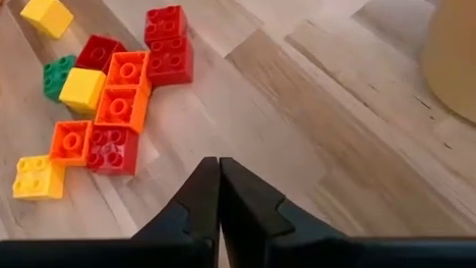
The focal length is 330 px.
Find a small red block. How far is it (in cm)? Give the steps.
Location: (167, 24)
Edge pixels: (146, 27), (186, 18)
Size in pixels = sqrt((186 - 146)^2 + (27 - 18)^2) = 41 px
Physical size: about 3.5 cm
Distance from the camera = focal length * physical size / size in pixels = 330 * 3.5 / 41 = 28.2 cm
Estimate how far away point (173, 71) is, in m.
0.258
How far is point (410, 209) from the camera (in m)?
0.193
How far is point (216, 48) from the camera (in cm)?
27.5
